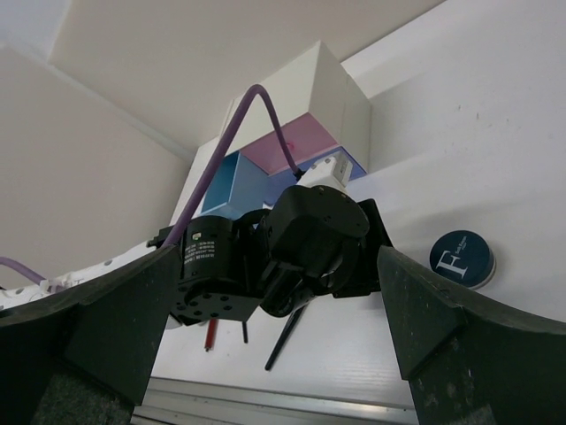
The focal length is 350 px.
Prompt: distance from the short black stick seen at <244, 331> to the red pencil seen at <210, 335>? A rough figure will do.
Response: approx. 0.09 meters

Prompt: Could you estimate how far pixel <31, 291> is from the camera? A rough figure will do.
Response: approx. 0.29 meters

Prompt: How much farther off is pixel <248, 42> than the short black stick seen at <244, 331>? A rough figure will do.
Response: approx. 0.23 meters

Prompt: Is the round dark compact seen at <462, 257> farther from the camera than the red pencil seen at <210, 335>?
Response: nope

Prompt: Can you tell me which is farther away, pixel <217, 97> or the thin black pencil seen at <282, 343>?
Response: pixel <217, 97>

Prompt: camera to pixel <192, 34> distance pls
A rough figure will do.
Response: approx. 0.81 meters

Prompt: Which is more close to camera, pixel <471, 263> or pixel <57, 140>?
Response: pixel <471, 263>

